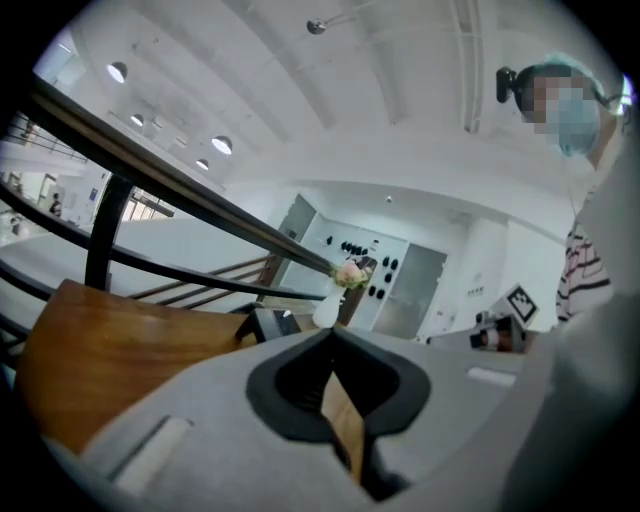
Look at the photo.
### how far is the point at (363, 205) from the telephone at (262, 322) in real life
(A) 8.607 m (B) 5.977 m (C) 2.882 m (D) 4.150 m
D

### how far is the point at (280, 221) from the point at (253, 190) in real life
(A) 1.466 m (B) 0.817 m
A

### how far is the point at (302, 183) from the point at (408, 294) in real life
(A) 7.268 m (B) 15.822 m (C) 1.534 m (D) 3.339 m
D

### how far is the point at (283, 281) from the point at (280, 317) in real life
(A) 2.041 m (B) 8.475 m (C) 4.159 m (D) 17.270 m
C

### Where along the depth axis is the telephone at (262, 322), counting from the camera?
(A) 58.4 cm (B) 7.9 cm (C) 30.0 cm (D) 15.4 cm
C

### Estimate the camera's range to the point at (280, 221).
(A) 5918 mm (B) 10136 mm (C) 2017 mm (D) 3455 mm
D

